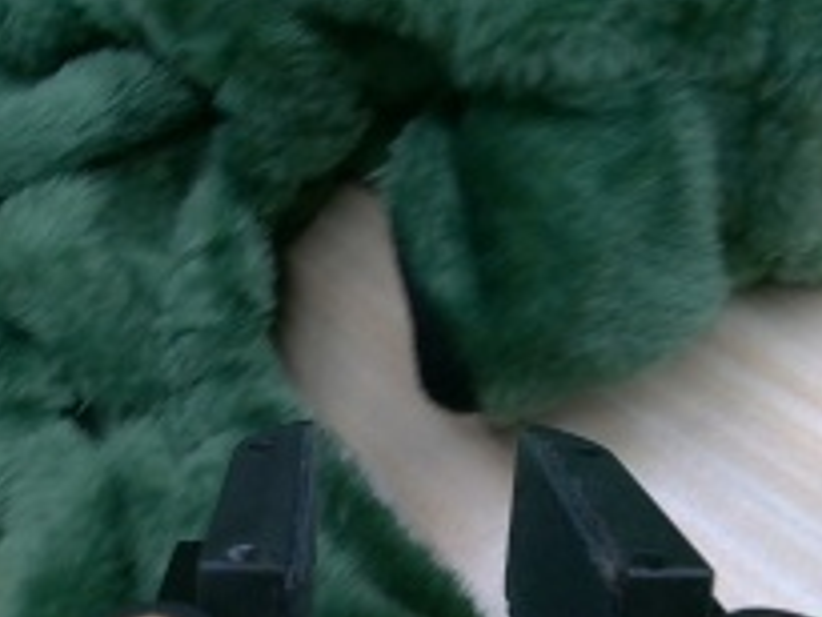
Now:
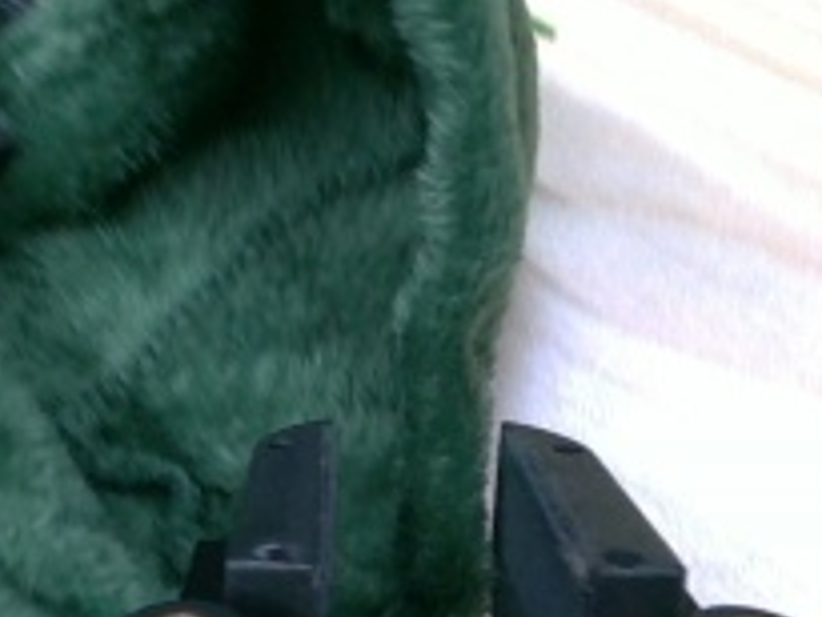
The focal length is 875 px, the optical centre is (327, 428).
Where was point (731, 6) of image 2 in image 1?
out of view
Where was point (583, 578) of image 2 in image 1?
on the gripper
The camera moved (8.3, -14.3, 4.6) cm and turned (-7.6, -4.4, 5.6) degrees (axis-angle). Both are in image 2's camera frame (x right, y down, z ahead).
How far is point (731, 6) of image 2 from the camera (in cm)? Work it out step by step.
Same point in image 1: out of view, so can't triangulate
Depth ~ 15.9 cm
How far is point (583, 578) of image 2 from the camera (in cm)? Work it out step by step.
Same point in image 1: it moves with the camera, so can't triangulate
Depth ~ 7.2 cm
